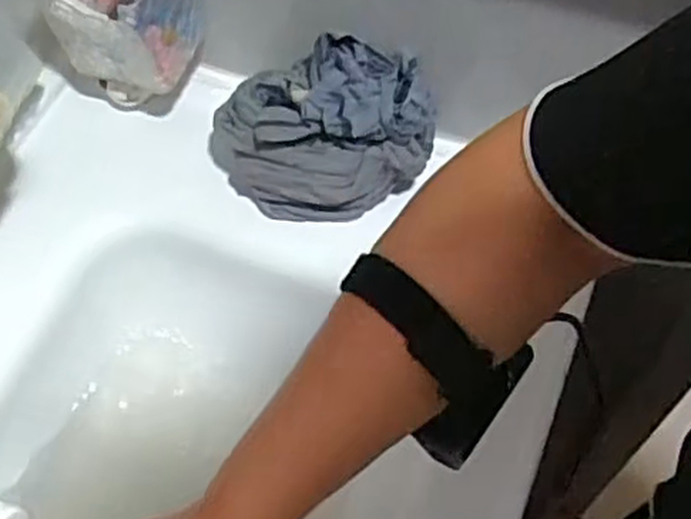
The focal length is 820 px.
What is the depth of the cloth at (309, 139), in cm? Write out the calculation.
Edges: (212, 126), (435, 126)
Actual size ≈ 16.8 cm
Size in pixels = 435 − 212 = 223 px
Depth = focal length × actual size / size in pixels = 820 × 16.8 / 223 = 61.8 cm
